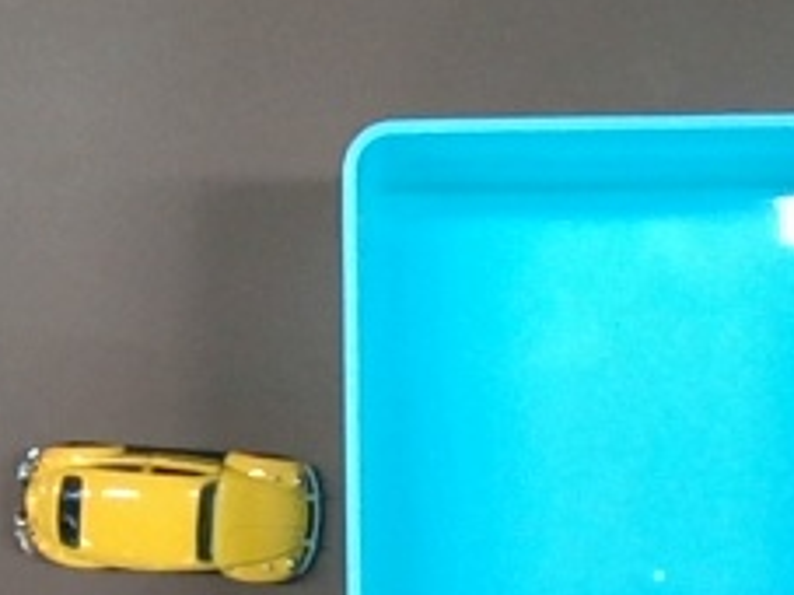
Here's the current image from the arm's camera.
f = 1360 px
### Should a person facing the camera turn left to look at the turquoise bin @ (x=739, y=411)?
Yes.

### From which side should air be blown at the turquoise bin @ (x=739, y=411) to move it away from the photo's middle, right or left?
Left.

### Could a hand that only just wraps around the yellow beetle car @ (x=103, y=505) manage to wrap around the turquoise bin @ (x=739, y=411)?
No.

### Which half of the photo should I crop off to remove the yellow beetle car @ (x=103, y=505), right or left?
Left.

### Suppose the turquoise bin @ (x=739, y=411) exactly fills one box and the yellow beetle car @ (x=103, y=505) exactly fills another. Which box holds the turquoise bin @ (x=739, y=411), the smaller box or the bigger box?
The bigger box.

